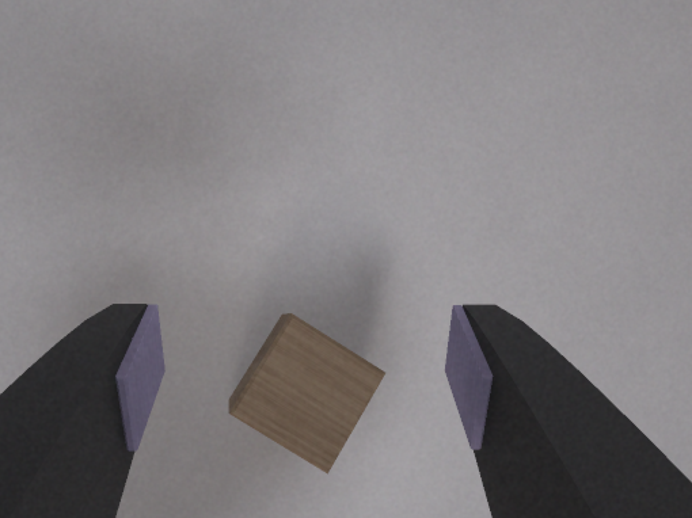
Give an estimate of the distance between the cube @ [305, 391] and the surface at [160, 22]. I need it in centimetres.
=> 14.0cm.
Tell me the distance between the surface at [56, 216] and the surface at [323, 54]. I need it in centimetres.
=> 11.1cm.
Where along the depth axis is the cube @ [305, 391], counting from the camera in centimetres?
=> 18.0cm.
